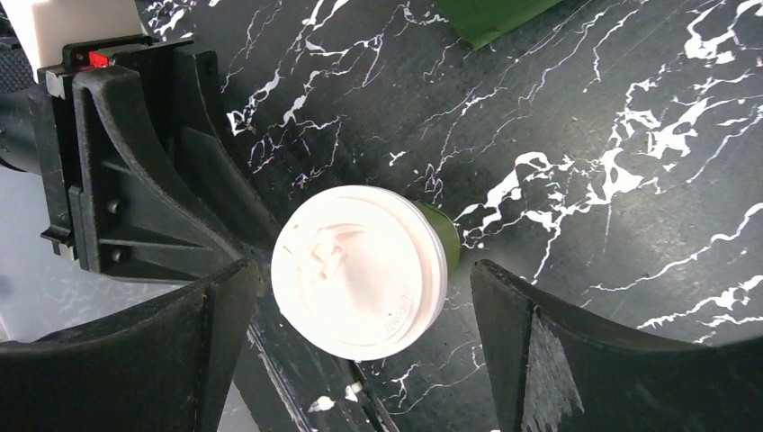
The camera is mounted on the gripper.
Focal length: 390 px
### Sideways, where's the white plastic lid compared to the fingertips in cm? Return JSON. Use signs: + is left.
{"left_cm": 0.3}

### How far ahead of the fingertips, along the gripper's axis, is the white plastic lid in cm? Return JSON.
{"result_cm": 2.2}

